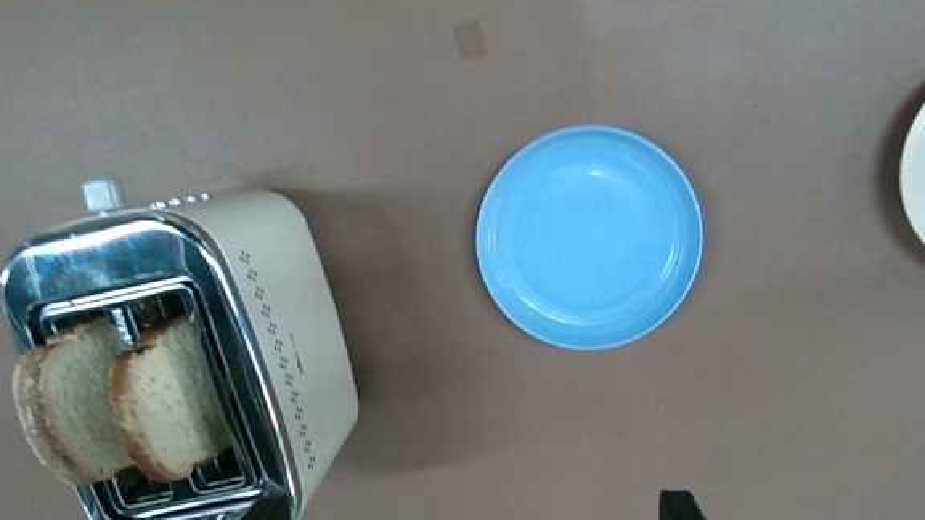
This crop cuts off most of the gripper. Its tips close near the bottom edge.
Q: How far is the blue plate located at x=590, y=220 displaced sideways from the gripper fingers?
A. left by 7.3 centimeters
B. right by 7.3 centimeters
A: B.
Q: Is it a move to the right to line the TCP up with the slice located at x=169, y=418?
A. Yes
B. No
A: B.
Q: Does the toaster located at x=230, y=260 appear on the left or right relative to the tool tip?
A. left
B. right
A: A.
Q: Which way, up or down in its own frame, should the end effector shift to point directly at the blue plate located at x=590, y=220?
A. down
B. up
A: B.
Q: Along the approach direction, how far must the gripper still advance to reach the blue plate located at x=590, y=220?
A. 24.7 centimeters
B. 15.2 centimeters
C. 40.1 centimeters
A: C.
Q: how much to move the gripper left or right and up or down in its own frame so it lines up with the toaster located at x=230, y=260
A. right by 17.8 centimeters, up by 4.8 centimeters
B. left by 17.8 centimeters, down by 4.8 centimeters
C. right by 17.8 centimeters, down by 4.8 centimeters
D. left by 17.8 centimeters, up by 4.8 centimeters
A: D.
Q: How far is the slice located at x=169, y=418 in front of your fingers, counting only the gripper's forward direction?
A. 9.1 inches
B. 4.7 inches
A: A.
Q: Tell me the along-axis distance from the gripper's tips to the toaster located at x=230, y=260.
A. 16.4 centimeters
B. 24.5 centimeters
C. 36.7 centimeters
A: B.
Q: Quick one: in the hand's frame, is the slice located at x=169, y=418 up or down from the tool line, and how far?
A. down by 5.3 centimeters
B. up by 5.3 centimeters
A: A.
